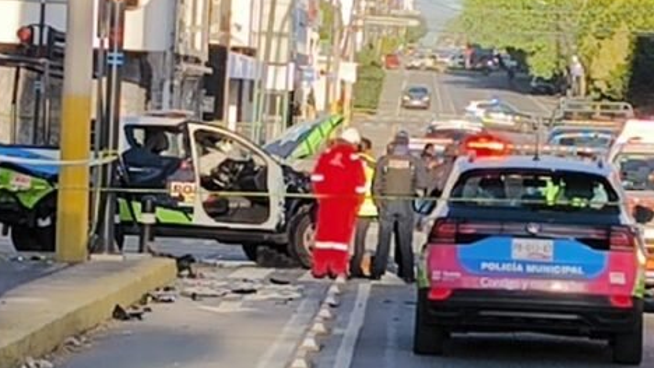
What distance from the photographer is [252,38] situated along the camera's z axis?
69.1 meters

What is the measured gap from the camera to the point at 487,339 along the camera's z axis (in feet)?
57.0

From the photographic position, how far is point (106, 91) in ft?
72.9

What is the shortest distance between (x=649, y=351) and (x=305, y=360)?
3591 millimetres

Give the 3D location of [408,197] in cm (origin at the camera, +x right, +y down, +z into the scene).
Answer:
(96, 16, 2284)

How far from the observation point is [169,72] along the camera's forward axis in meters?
48.4

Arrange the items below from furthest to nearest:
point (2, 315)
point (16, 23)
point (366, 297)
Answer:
point (16, 23) > point (366, 297) > point (2, 315)

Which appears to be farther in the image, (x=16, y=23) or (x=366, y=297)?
(x=16, y=23)

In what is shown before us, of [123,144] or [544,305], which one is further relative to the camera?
[123,144]

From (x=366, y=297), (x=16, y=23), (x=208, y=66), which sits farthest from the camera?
(x=208, y=66)

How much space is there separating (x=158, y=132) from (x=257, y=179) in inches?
54.4

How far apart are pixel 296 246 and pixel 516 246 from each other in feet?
31.5

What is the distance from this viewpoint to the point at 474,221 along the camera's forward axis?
15237 millimetres

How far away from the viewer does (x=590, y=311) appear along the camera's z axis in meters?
15.0

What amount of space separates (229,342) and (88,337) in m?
1.14

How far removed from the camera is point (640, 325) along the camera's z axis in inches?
603

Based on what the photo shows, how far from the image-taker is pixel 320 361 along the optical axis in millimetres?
15107

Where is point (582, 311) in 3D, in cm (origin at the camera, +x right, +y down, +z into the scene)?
(197, 98, 1495)

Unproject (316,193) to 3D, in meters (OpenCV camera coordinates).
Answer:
(-0.12, 0.12, 23.03)

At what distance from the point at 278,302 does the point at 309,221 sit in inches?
187

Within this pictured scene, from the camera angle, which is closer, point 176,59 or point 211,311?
point 211,311

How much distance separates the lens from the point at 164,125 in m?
24.6

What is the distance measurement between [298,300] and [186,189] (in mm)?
4366
